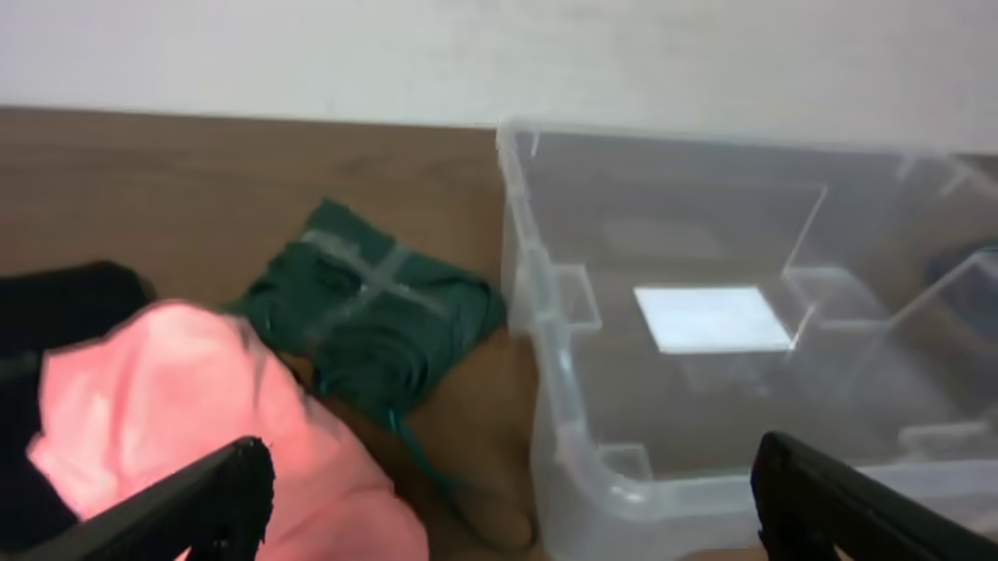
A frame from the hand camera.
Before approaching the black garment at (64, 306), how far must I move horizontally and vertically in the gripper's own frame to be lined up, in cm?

The gripper should go 27.0 cm left and 7.7 cm down.

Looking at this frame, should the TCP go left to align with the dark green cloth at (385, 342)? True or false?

true

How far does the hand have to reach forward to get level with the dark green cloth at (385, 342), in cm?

About 18.5 cm.

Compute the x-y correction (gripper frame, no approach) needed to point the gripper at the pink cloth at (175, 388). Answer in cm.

Aligning the claw with the pink cloth at (175, 388) in the gripper's frame takes 16.9 cm left and 9.1 cm down.

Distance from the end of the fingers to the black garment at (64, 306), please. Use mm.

It's 344 mm.

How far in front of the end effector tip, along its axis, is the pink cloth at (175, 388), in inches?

About 5.4 in.

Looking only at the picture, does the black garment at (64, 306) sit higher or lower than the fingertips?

The black garment at (64, 306) is higher in the picture.

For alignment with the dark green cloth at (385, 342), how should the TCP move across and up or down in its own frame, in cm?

You'd move 7.0 cm left and 9.3 cm down.

